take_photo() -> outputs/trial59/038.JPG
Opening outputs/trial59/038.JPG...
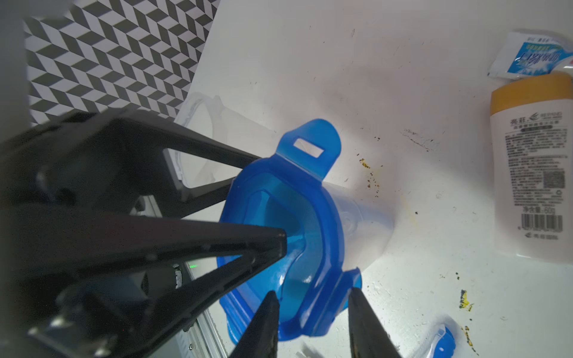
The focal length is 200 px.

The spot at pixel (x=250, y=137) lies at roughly 33 cm from the camera.
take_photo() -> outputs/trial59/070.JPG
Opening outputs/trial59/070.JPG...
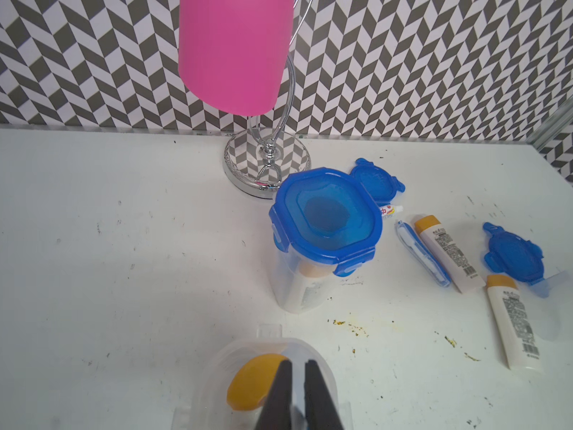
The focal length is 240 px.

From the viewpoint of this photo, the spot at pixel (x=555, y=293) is 32 cm away.
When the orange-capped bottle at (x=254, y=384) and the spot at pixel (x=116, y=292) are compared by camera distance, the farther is the spot at pixel (x=116, y=292).
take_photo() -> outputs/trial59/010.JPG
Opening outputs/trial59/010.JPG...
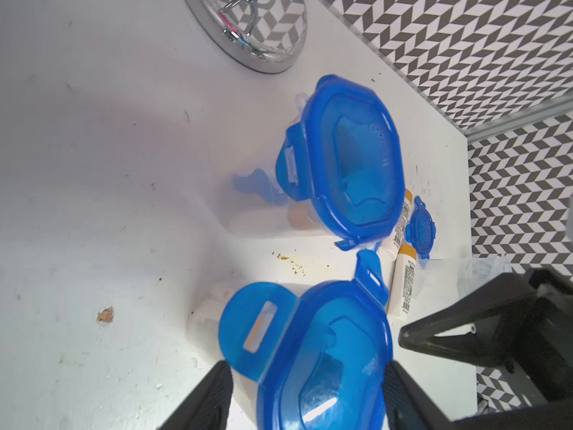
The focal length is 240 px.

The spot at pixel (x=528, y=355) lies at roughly 14 cm from the camera.
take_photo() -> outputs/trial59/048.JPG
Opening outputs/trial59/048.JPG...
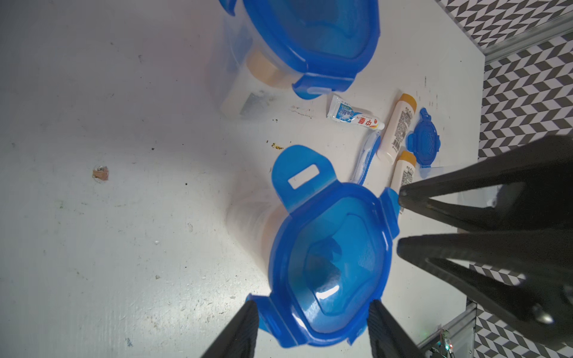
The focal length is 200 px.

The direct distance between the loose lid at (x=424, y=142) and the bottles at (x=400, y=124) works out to 11 cm.
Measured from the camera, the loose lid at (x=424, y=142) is 41 cm away.
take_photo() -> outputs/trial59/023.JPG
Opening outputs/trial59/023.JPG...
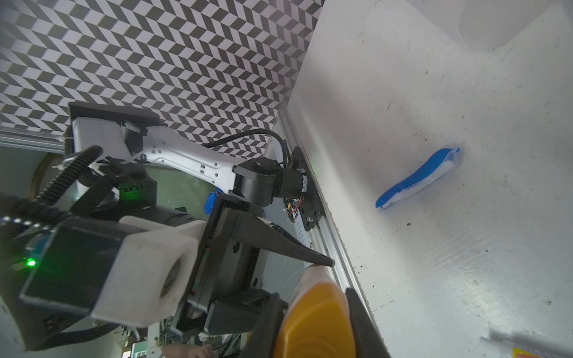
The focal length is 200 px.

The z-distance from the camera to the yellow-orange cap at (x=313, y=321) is 7 cm.
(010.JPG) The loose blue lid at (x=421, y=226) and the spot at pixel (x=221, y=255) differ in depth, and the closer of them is the spot at pixel (x=221, y=255).
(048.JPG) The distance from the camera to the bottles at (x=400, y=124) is 34 cm.
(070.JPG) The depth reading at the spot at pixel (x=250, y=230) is 34 cm.
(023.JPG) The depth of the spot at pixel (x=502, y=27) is 17 cm.
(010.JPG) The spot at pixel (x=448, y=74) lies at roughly 50 cm from the camera.
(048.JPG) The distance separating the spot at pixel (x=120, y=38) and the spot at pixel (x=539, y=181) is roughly 31 cm.
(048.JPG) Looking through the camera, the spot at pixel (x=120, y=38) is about 17 cm away.
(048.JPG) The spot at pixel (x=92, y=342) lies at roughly 16 cm from the camera.
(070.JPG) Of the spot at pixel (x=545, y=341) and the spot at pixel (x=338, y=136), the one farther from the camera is the spot at pixel (x=338, y=136).
